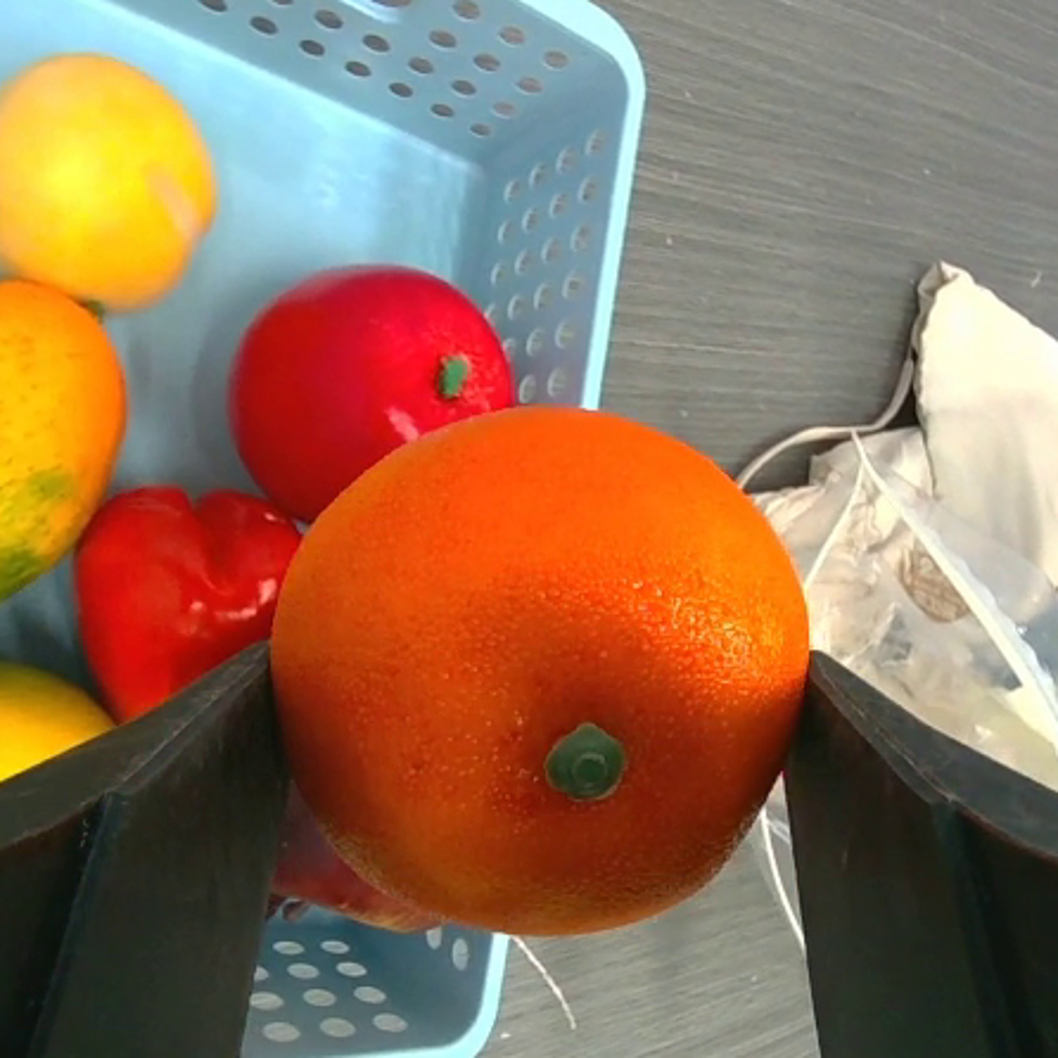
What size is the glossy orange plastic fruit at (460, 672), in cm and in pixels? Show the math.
Actual span ≈ 7.2 cm
Opposite edges: (271, 672), (805, 672)
Span in pixels = 805 - 271 = 534 px
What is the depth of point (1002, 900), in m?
0.071
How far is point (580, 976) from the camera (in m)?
0.359
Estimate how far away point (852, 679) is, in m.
0.124
